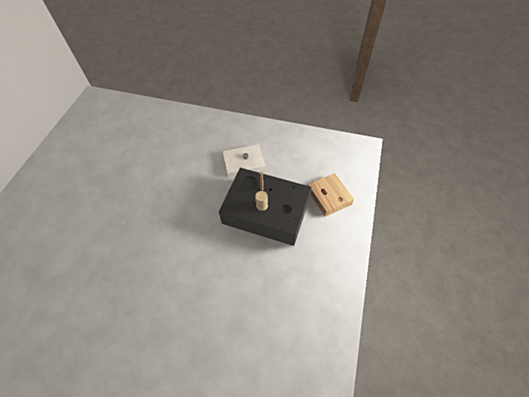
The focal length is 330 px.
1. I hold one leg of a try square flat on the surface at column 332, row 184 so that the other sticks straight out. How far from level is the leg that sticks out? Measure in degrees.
About 90°.
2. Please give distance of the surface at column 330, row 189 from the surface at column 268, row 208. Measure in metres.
About 0.181 m.
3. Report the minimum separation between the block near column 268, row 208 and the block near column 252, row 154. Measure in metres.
About 0.020 m.
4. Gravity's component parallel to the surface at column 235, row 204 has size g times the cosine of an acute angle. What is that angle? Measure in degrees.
About 90°.
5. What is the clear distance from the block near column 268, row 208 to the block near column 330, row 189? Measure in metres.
About 0.010 m.
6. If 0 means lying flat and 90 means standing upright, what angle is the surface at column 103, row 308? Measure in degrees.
About 0°.
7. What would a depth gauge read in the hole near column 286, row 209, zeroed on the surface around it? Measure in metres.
About 0.009 m.
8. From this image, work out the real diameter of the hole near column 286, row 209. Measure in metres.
About 0.026 m.
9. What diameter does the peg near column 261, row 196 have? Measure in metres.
About 0.027 m.
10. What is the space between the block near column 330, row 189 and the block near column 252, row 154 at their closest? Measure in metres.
About 0.132 m.
